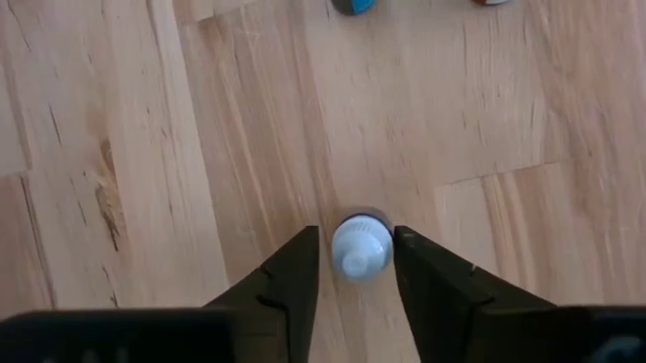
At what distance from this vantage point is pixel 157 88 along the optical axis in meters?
0.143

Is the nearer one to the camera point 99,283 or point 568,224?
point 568,224

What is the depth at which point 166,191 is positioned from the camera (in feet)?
0.464

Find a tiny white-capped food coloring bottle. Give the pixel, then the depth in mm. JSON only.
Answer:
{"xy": [360, 247], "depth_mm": 90}

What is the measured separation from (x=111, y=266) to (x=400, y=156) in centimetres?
13.7

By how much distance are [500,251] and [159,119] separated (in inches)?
5.81

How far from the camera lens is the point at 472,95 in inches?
4.64

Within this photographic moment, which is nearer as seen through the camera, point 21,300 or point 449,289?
point 449,289

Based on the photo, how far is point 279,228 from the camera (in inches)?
5.25

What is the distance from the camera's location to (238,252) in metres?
0.137

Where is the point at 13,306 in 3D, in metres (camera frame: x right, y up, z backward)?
(-0.153, -0.060, -0.158)

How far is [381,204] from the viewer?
12.5cm

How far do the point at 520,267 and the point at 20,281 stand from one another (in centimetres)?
22.2

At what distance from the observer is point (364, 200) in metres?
0.126

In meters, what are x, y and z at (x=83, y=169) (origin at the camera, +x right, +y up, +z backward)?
(-0.113, 0.006, -0.149)

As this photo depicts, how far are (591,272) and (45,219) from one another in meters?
0.229

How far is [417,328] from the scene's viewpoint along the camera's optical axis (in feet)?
0.274

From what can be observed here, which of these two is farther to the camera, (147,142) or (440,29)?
(147,142)
